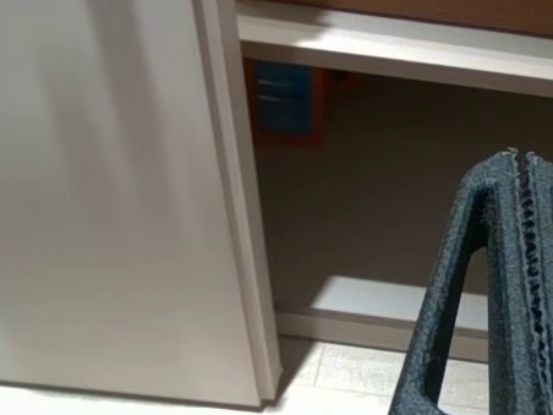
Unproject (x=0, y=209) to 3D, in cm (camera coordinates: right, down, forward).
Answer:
(-22.9, 0.3, 73.2)

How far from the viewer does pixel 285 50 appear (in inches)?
25.86

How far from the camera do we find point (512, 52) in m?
0.629

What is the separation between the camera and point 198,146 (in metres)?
0.631

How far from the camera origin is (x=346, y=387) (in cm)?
90.0

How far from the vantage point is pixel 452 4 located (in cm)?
64.2

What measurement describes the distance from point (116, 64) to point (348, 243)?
0.471m

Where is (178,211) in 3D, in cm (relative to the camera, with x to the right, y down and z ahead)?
(-7.9, 0.4, 68.7)

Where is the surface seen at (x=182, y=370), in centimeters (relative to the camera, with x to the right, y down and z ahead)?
(-9.5, 17.3, 86.5)

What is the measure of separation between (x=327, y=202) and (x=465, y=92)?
0.288 meters

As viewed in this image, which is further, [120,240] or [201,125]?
[120,240]

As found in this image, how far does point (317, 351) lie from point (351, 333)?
4.7cm

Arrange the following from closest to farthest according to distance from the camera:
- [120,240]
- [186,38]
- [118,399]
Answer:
1. [186,38]
2. [120,240]
3. [118,399]

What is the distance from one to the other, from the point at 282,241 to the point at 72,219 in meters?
0.335

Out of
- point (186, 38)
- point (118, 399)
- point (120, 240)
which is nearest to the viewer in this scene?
point (186, 38)

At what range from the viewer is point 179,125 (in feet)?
2.031

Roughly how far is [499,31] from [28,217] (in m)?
0.434

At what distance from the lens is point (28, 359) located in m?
0.901

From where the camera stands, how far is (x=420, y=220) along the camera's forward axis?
3.282ft

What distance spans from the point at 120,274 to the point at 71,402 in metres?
0.232

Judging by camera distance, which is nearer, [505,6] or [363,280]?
[505,6]

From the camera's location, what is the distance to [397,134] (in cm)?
110.8
